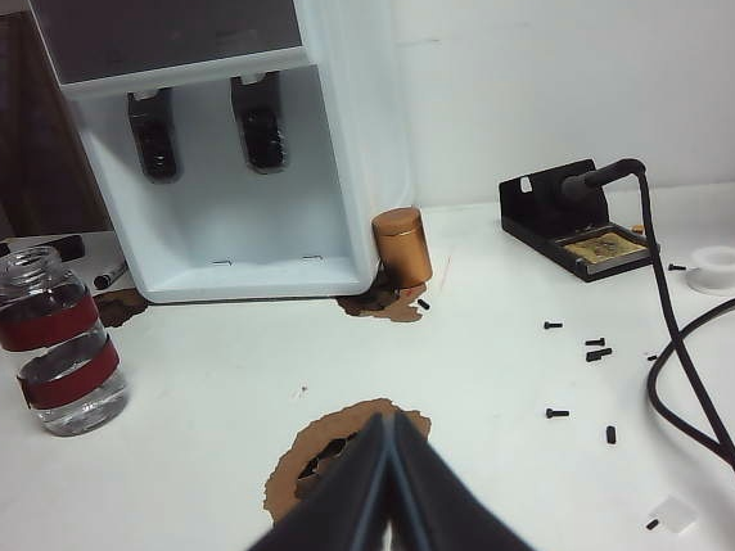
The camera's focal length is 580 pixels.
If tape were laid horizontally from the left edge of the picture, which would it reach only using more tape, the bottle at x=54, y=339 or the copper cylinder at x=397, y=227?
Answer:
the copper cylinder
Would the left-right distance between the copper cylinder at x=397, y=227 and the bottle at x=54, y=339 start shrinking if the copper cylinder at x=397, y=227 rolled toward the right of the picture?
Answer:
no
